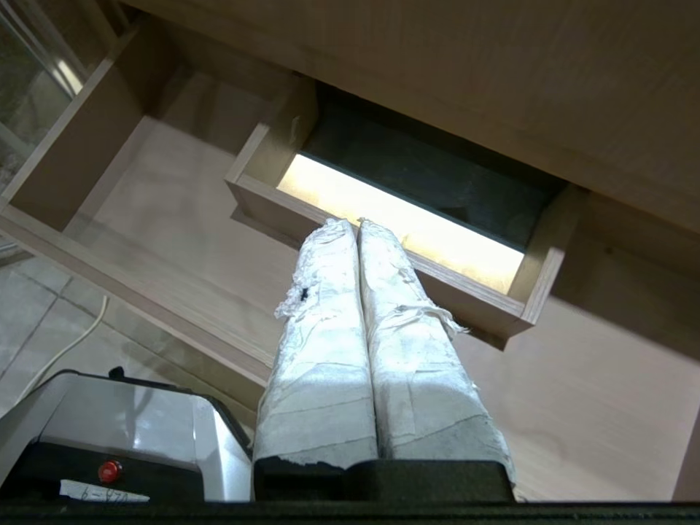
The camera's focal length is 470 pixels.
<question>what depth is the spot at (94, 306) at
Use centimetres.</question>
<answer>83.3 cm</answer>
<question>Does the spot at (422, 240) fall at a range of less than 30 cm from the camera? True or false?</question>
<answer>false</answer>
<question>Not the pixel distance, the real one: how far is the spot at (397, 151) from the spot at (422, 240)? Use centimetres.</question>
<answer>14.4 cm</answer>
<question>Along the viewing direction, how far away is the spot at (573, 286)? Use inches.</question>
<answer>25.3 in</answer>
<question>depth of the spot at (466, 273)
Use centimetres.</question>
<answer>66.6 cm</answer>
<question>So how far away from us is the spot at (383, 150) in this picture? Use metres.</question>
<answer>0.715 m</answer>
